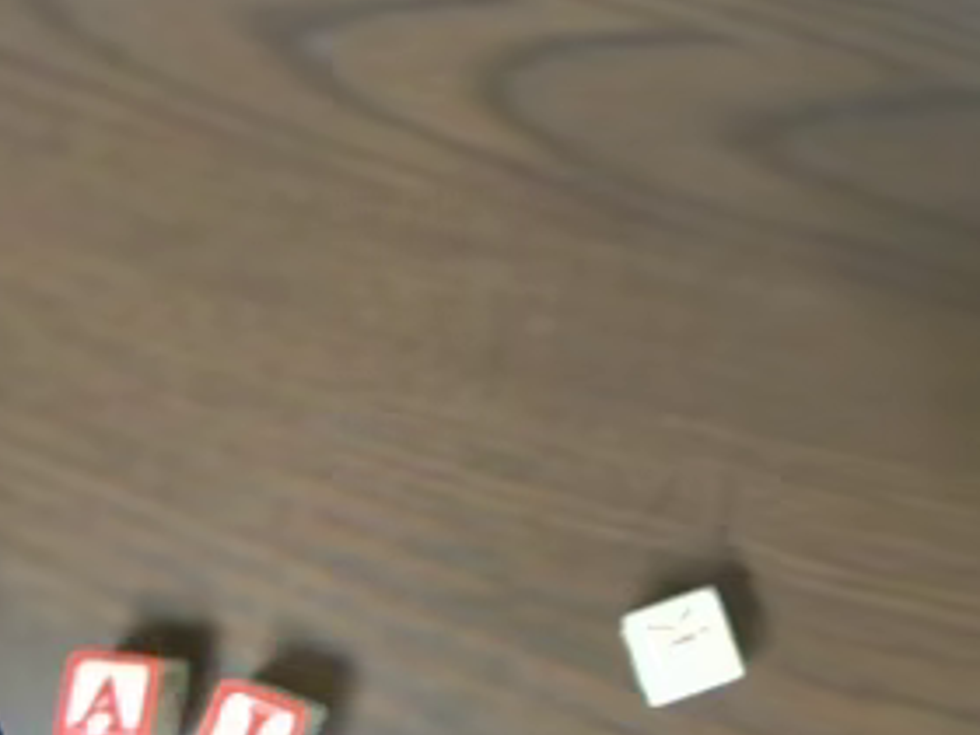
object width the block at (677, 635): 3.1 centimetres
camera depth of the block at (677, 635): 36.5 centimetres
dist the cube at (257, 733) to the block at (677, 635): 13.7 centimetres
